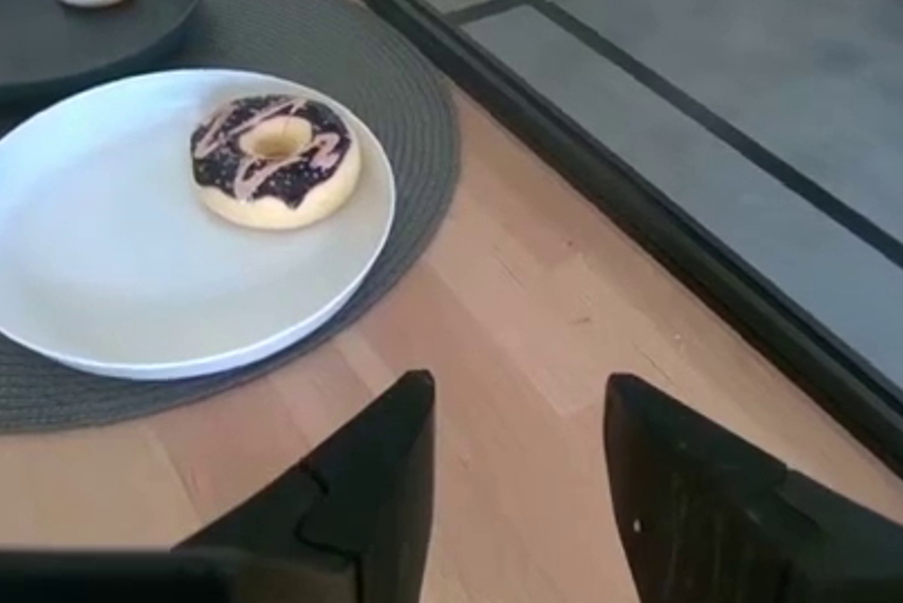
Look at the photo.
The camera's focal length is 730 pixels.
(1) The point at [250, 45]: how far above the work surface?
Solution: approx. 0 mm
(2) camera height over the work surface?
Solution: approx. 261 mm
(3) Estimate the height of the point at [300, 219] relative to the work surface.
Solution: approx. 17 mm
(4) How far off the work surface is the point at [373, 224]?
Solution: approx. 20 mm
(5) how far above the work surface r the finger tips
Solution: approx. 166 mm
